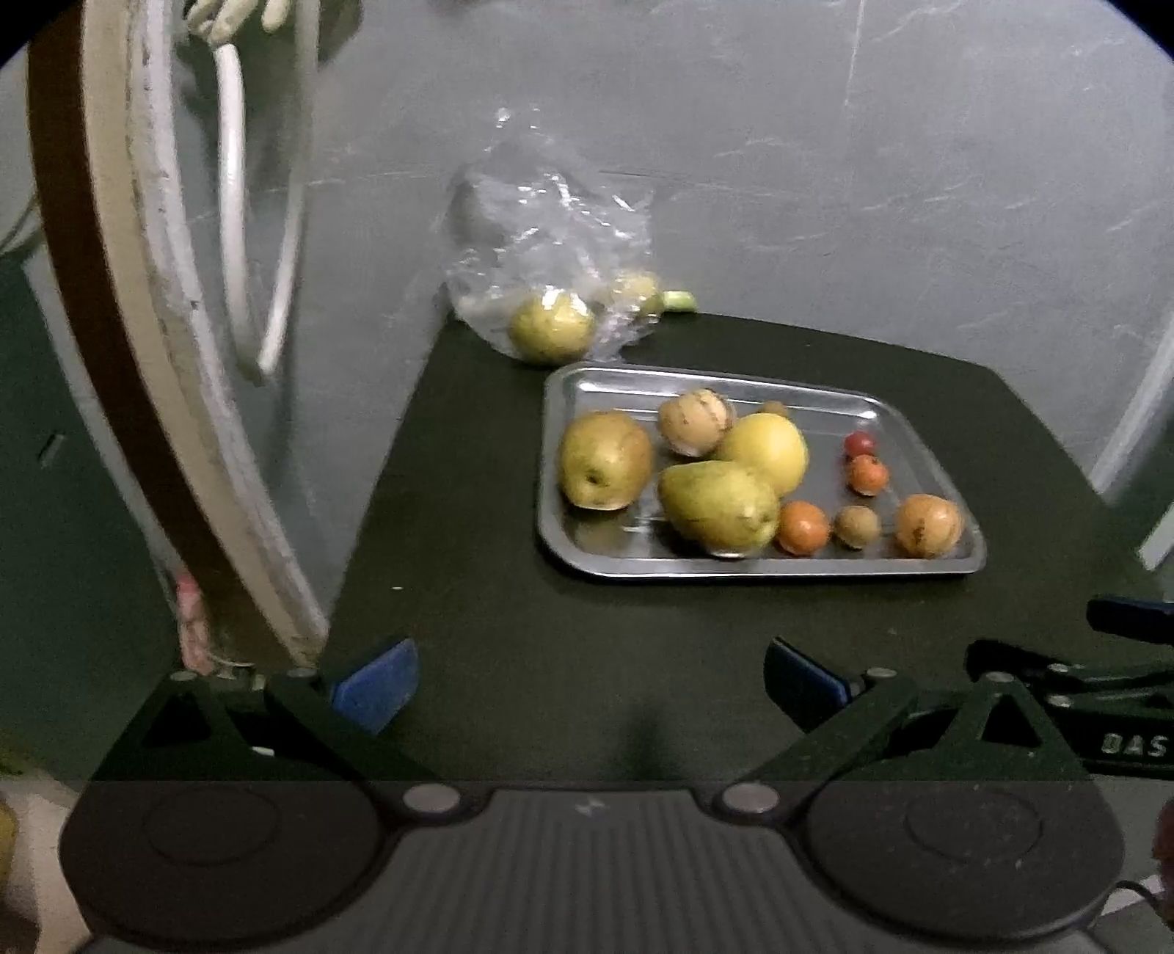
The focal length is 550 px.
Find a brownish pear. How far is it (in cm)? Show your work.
Pixel: (604, 459)
Edges: (606, 412), (606, 511)
Size in the image = 511 - 412 = 99 px
True size ≈ 5.7 cm
Distance from the camera = focal length * true size / size in the image = 550 * 5.7 / 99 = 31.7 cm
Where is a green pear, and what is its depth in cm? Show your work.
Pixel: (717, 505)
Edges: (662, 508), (780, 508)
Size in the image = 780 - 662 = 118 px
True size ≈ 6.3 cm
Distance from the camera = focal length * true size / size in the image = 550 * 6.3 / 118 = 29.4 cm
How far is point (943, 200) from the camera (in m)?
0.42
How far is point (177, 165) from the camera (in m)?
0.31
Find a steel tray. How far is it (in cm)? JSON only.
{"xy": [918, 451], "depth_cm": 39.9}
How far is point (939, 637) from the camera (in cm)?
28.7
